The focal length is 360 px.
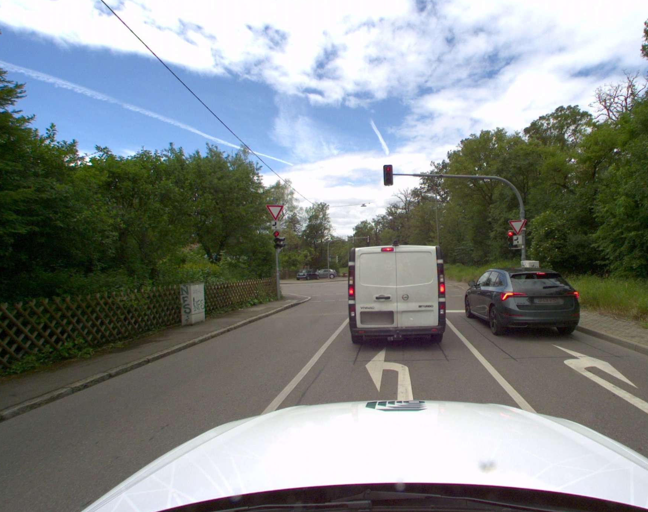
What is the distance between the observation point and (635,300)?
761 cm

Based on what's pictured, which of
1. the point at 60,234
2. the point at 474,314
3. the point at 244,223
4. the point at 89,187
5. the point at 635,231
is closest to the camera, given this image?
the point at 60,234

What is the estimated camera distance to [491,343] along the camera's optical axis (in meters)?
6.56

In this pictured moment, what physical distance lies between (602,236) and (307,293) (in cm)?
1700

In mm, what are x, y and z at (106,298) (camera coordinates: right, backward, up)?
(-4633, -8973, -933)

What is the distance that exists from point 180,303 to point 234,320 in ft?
4.98

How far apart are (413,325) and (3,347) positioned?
6.45m

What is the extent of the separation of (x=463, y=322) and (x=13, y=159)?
29.9 feet

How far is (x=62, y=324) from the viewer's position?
766 cm

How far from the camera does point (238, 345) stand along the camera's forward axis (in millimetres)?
7922

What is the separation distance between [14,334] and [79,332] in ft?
2.77

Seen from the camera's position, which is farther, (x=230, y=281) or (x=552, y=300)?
(x=230, y=281)

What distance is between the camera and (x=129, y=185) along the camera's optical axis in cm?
935

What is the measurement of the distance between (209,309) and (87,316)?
14.6 feet

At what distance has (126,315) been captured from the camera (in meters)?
8.79

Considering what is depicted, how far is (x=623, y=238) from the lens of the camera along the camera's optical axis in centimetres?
1476

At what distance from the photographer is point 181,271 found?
13.3 metres

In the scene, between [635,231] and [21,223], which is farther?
[635,231]

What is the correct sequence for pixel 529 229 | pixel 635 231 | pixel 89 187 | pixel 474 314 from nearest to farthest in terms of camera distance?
pixel 89 187, pixel 474 314, pixel 635 231, pixel 529 229

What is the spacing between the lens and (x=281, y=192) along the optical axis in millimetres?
67172

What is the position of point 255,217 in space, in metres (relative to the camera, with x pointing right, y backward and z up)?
(-3.17, -19.01, 1.86)

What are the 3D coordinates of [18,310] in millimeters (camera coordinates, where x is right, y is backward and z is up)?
(-4921, -7039, -910)

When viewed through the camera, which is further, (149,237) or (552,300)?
(149,237)
